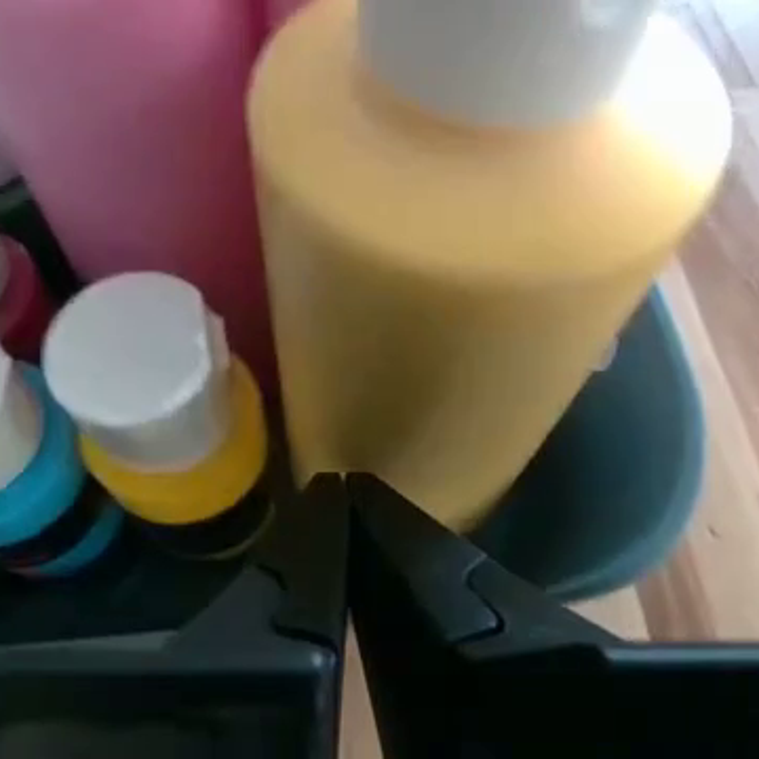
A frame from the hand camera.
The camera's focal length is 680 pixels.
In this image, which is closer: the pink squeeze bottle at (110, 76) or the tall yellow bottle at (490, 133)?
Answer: The tall yellow bottle.
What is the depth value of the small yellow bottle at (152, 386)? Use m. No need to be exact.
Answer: 0.10 m.
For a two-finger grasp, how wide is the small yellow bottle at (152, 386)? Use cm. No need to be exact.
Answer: 3 cm.
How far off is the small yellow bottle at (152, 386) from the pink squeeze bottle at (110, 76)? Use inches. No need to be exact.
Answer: 2 in.
